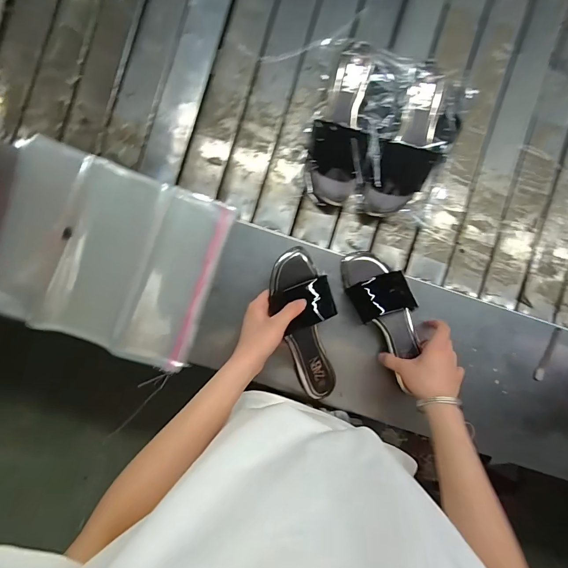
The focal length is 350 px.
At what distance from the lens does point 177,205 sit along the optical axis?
1.724ft

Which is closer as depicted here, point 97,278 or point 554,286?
point 97,278

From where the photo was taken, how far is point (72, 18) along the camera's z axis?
0.561 m

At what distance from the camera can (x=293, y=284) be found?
1.638 feet

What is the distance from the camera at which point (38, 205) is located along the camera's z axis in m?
0.505

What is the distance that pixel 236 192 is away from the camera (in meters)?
0.570

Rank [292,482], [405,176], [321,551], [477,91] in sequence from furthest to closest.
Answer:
[477,91], [405,176], [292,482], [321,551]

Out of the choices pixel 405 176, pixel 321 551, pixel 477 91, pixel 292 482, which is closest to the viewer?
pixel 321 551

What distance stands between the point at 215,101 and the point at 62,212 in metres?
0.291

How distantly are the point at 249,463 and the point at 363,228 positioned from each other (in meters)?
0.401

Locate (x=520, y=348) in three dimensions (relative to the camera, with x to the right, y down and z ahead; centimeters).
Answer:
(37.8, 10.4, 56.3)

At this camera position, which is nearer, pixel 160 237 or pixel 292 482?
pixel 292 482

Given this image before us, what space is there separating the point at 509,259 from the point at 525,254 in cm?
2.9

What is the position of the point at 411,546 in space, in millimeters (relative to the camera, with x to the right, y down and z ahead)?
(86, 177, 237)

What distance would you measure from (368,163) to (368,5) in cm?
26.9

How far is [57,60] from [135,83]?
12.8 centimetres

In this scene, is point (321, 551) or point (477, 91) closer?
point (321, 551)

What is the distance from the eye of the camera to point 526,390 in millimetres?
560

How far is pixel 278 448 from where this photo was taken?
0.345 meters

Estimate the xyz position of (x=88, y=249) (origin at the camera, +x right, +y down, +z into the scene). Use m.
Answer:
(-0.288, -0.050, 0.520)

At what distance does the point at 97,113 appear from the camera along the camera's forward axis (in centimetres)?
56.0

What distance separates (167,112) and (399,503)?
597mm

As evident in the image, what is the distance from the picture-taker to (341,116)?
52.7cm
